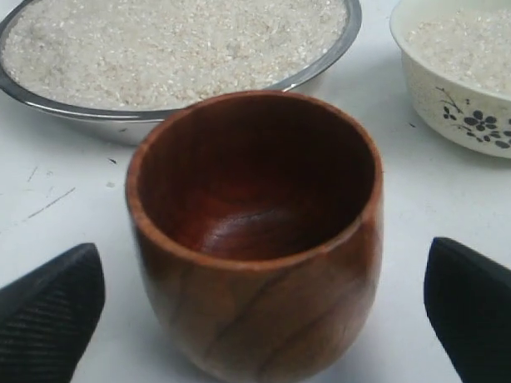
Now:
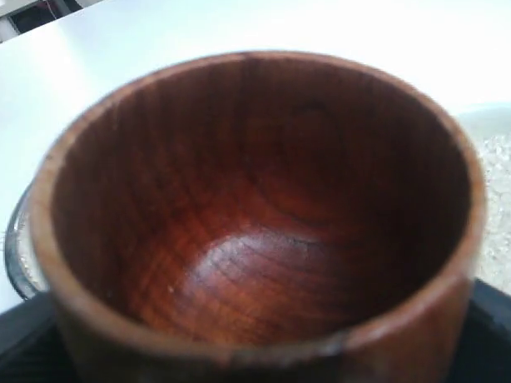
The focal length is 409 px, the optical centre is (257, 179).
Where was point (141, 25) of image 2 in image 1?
out of view
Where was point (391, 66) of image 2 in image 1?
out of view
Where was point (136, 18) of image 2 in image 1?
out of view
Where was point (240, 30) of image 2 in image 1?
out of view
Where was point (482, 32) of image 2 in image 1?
out of view
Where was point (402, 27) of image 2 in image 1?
out of view
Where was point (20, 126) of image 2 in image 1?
out of view
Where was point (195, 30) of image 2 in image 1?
out of view
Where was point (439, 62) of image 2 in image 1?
out of view
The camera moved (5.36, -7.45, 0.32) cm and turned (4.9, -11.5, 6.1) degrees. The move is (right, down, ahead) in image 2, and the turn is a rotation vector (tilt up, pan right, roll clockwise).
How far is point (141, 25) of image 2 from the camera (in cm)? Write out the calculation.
In image 1: out of view, so can't triangulate
Depth ≈ 62.2 cm
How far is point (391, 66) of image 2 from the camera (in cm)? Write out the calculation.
In image 1: out of view, so can't triangulate
Depth ≈ 37.3 cm
